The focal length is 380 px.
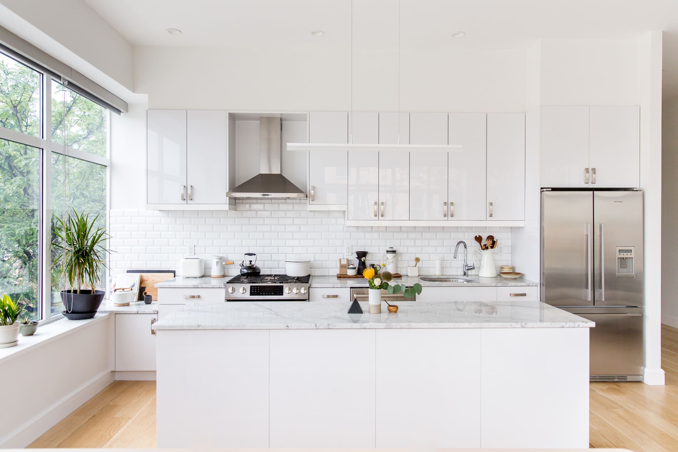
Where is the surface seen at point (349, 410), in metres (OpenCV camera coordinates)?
(0.06, 1.05, 2.14)

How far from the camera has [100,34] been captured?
10.8ft

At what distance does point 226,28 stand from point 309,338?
9.58ft

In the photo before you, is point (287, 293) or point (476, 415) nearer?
point (476, 415)

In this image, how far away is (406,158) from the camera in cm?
390

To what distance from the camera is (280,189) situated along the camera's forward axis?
12.8ft

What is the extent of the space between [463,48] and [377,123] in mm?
1191

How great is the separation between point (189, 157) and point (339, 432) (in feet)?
9.77

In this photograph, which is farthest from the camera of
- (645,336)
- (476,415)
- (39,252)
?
(645,336)

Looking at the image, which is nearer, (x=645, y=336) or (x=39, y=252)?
(x=39, y=252)

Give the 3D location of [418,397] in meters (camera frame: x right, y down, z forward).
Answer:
(0.45, 0.98, 2.16)

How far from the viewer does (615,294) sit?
360 centimetres

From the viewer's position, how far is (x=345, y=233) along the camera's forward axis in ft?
14.0

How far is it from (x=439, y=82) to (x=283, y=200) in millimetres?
2083

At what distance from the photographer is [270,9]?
3.16 meters

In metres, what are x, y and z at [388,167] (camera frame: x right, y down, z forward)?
(0.51, -0.60, 3.91)

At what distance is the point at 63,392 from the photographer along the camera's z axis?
2982 mm

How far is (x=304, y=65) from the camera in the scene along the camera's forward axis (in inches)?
153

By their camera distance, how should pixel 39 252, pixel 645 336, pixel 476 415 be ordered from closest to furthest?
pixel 476 415, pixel 39 252, pixel 645 336

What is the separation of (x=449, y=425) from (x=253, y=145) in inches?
132

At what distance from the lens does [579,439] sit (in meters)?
2.18

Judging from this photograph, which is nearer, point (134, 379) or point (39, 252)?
point (39, 252)

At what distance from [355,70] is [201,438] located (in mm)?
3462
